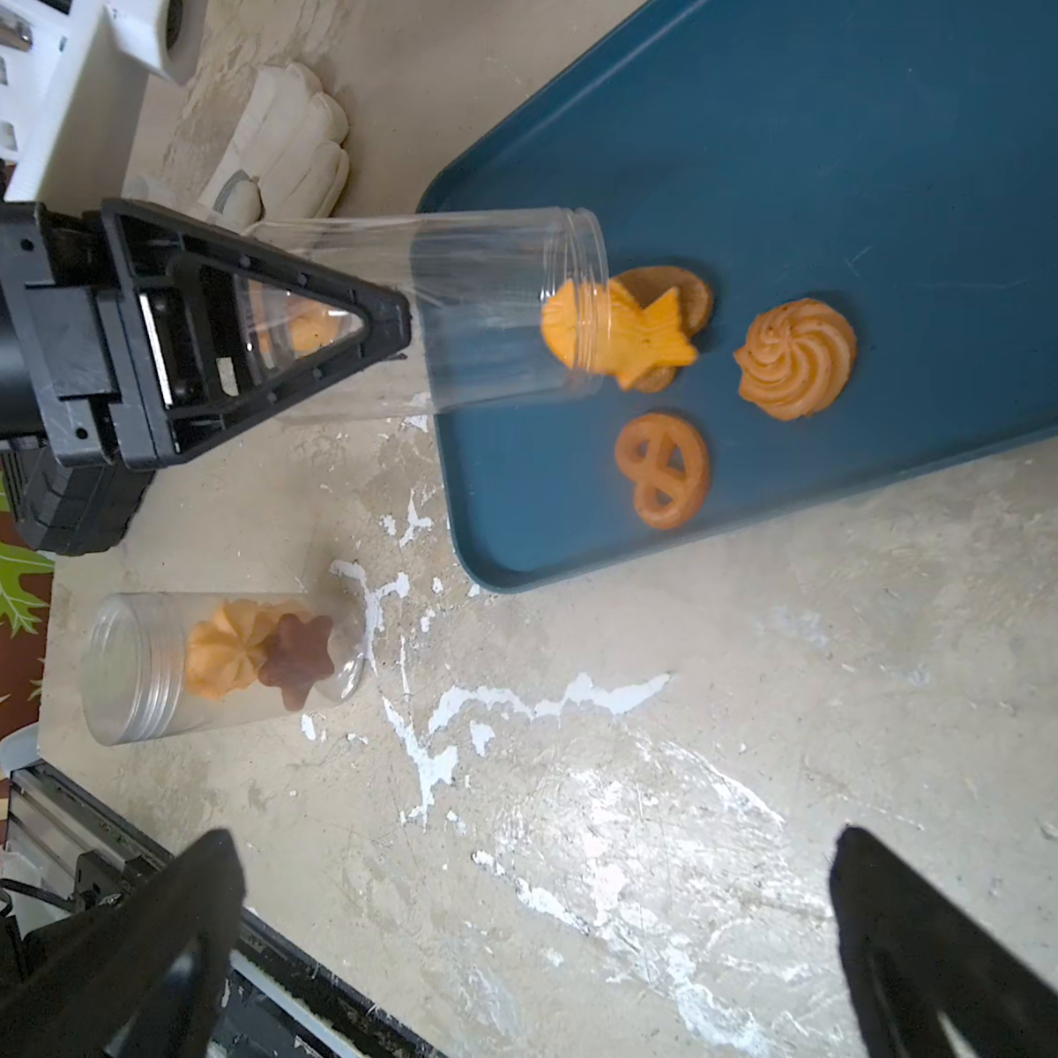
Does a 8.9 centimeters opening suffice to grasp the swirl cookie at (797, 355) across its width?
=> Yes
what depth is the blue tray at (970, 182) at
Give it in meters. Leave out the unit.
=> 0.200
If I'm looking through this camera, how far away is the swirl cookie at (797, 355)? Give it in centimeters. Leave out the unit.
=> 21.5
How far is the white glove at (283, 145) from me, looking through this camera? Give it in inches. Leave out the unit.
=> 16.5
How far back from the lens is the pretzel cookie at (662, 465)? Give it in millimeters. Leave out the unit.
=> 250
